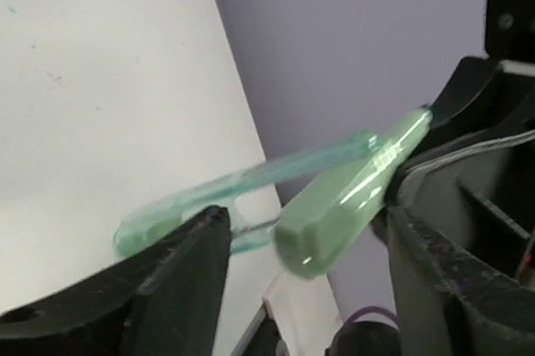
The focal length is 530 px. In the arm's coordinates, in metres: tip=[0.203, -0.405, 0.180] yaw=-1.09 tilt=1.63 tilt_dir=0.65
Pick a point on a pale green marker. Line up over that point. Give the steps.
Pale green marker: at (328, 215)
Where the gripper would land: (306, 213)
Gap right in the picture ≈ -0.001 m
Gap up in the picture ≈ -0.003 m
Picture right, in the arm's axes = (cos(yaw), sin(yaw)) = (cos(-1.09), sin(-1.09)) = (0.462, -0.887)
Picture up, in the arm's axes = (-sin(yaw), cos(yaw)) = (0.887, 0.462)
Move = gap right × picture right + gap up × picture up = -0.001 × (0.462, -0.887) + (-0.003) × (0.887, 0.462) = (-0.003, 0.000) m
Target = tip + move = (0.203, -0.405) + (-0.003, 0.000) = (0.200, -0.405) m
Length of the move = √((-0.003)² + 0.000²) = 0.003 m
Lined up before moving (within 0.02 m)? 0.003 < 0.02, so yes
